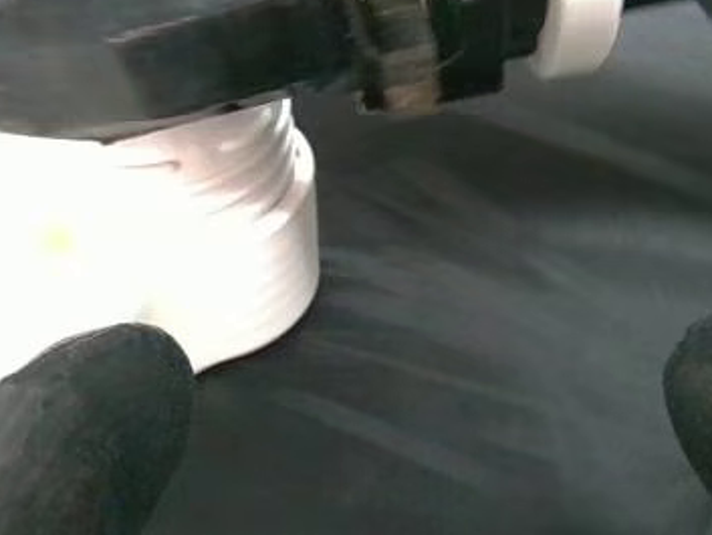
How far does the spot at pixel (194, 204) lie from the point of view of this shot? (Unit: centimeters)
About 13.6 cm.

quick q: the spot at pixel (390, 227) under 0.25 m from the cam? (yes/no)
Yes.

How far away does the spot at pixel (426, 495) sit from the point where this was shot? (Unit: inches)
About 5.5 in.

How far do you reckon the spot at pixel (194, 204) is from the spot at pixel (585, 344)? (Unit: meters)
About 0.081 m.

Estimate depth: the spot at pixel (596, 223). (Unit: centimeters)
About 18.8 cm.

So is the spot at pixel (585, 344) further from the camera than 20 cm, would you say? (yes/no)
No.

